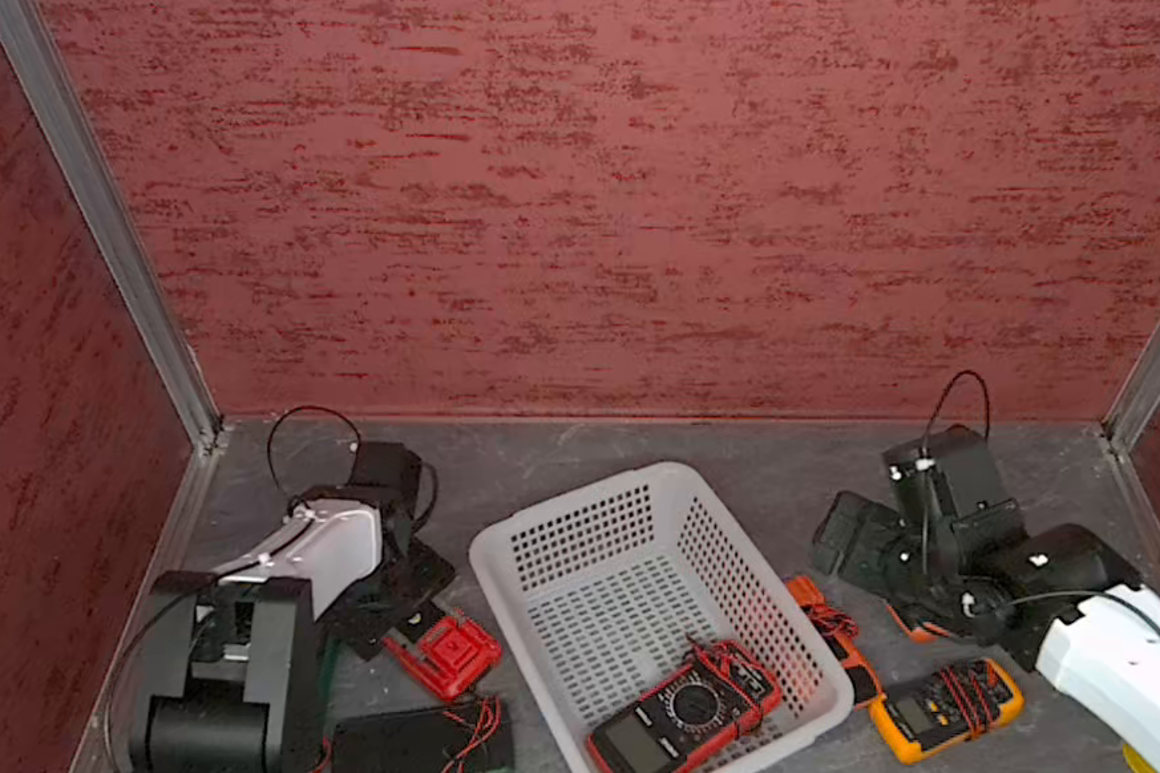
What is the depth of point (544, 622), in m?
1.038
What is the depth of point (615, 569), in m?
1.083
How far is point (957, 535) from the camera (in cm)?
60.7
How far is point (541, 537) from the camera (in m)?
1.020
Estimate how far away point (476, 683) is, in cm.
97.8
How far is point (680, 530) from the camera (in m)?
1.069
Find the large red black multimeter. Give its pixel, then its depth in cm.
(722, 691), 93.7 cm
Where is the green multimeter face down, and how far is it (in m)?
(468, 740), 0.910 m
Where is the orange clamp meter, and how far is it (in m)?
(839, 627), 0.983 m
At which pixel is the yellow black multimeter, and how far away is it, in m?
(918, 717), 0.939 m
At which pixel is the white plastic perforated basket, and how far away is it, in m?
(670, 578), 1.072 m
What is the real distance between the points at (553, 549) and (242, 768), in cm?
51.3
